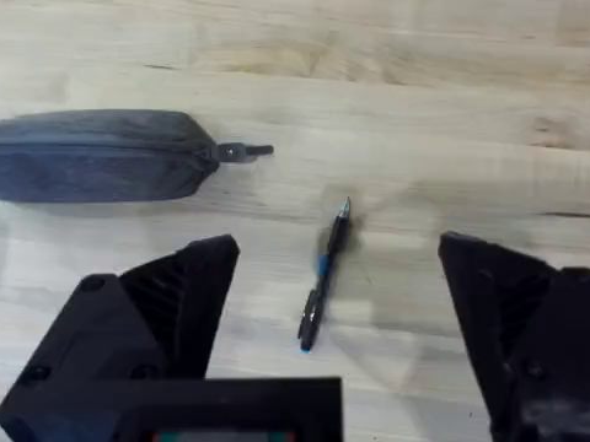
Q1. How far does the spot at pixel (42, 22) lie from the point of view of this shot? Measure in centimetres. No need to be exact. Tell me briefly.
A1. Around 46 cm.

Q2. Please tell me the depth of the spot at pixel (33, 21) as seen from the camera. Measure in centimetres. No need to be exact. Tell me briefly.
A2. 47 cm, roughly.

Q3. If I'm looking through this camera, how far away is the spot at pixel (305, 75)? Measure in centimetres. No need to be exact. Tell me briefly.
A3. Maybe 42 cm.

